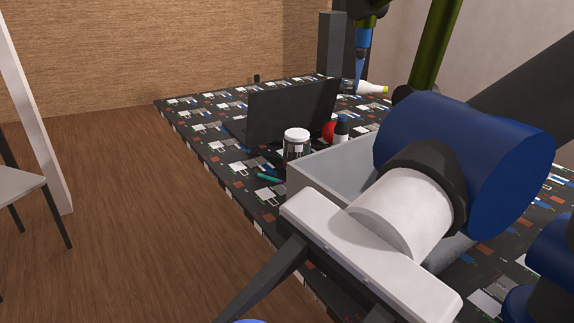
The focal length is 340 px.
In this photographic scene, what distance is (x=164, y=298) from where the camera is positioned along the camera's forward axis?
1.62 meters

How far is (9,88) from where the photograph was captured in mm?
1733

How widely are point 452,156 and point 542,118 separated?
0.08 meters

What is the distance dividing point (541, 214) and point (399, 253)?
83.5cm

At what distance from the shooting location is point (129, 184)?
246.3 cm

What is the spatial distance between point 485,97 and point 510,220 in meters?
0.11

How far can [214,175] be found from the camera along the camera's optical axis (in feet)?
3.33

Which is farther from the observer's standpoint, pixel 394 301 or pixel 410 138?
pixel 410 138

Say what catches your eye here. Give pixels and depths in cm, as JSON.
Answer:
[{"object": "bottle", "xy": [362, 88], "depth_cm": 127.2}, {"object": "marker", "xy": [269, 178], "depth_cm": 96.2}, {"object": "jar", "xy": [295, 144], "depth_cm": 95.0}, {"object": "laptop", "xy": [285, 111], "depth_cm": 111.0}]

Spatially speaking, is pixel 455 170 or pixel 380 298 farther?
pixel 455 170

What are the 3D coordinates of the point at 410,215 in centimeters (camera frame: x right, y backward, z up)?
(8.7, -23.7, -3.8)

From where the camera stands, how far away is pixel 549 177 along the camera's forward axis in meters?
0.99

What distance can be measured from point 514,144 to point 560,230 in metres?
0.35

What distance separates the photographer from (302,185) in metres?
0.69

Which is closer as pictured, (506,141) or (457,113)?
(506,141)

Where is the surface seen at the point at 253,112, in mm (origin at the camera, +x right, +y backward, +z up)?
(-104, -1043, 152)

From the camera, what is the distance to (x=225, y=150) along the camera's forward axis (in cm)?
112.7

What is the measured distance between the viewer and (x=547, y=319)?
52.5 cm
